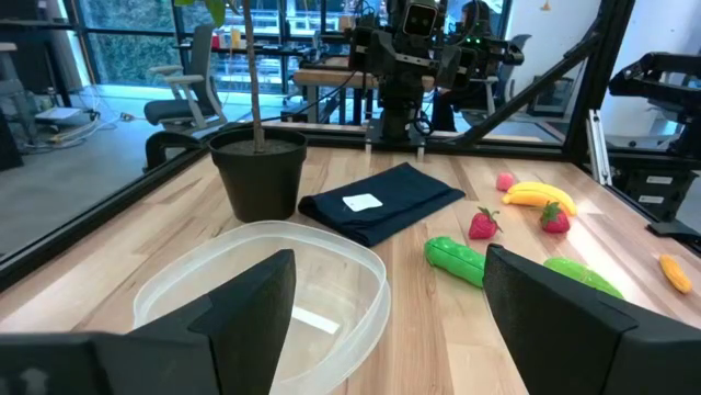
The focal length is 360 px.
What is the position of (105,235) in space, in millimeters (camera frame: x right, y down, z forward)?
(-294, 40, 416)

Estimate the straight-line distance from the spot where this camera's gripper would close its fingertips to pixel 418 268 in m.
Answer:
0.285

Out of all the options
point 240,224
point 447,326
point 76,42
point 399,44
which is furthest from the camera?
point 76,42

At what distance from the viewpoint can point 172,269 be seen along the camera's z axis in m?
0.283

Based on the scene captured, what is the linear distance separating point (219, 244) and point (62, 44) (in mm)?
5179

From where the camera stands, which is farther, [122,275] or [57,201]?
[57,201]

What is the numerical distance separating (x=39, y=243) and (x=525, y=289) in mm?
464

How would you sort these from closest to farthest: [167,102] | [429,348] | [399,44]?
[429,348] → [399,44] → [167,102]

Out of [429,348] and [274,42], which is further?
[274,42]

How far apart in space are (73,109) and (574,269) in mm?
4923

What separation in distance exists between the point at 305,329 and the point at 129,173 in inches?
118.89

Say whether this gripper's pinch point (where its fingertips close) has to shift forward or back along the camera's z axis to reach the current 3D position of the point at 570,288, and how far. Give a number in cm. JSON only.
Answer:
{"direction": "back", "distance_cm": 3.4}

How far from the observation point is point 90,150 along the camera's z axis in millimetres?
3201

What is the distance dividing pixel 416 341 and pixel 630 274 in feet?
0.882

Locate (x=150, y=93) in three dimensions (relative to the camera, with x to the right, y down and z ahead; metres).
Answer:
(-2.633, -1.389, 4.558)

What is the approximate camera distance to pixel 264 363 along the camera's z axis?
0.267 ft

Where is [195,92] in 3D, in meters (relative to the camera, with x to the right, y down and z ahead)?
(-1.285, -0.879, 2.862)

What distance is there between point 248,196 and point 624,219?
0.522 meters

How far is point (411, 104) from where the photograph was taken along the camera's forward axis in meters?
0.709

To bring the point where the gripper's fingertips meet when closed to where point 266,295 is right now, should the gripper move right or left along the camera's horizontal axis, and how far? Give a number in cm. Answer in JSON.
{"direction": "left", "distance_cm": 3.0}

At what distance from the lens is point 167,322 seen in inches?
2.48

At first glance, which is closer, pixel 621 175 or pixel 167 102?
pixel 621 175

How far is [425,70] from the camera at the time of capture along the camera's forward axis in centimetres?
54.4

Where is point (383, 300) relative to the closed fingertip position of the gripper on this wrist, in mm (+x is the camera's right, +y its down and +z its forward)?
(13, 56, 162)

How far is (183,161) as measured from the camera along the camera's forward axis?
0.613 m

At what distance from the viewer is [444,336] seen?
29.8cm

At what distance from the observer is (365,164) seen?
0.672 m
